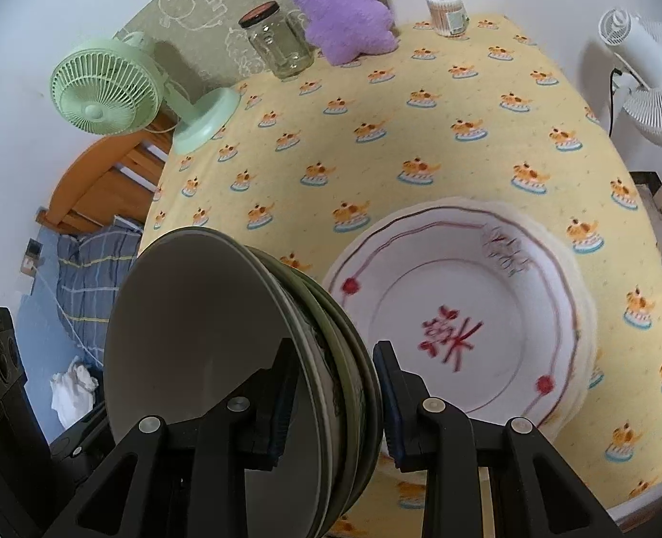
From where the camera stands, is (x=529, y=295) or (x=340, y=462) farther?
(x=529, y=295)

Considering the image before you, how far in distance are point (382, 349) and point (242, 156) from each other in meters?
0.384

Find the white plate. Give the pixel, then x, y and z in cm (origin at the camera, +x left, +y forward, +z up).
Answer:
(461,320), at (-9.3, 19.4, -3.6)

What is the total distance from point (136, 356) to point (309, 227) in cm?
21.8

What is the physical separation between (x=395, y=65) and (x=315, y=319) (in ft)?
1.362

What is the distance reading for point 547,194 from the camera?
21.5 centimetres

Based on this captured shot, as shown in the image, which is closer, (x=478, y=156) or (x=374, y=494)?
(x=374, y=494)

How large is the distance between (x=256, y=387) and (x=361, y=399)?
0.112ft

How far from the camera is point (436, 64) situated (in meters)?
0.320

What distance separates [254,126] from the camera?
1.372ft

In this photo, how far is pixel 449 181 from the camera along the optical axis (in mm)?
260

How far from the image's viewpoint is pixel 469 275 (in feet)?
0.653

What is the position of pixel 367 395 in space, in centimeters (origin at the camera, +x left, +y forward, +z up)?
(-1.2, 9.3, -4.3)

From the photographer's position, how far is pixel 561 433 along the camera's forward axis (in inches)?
5.89

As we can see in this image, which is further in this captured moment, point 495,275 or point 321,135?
point 321,135

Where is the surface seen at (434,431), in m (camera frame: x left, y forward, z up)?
(-0.028, 0.068, -0.044)

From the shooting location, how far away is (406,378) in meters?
0.091

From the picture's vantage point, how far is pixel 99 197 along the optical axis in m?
0.787
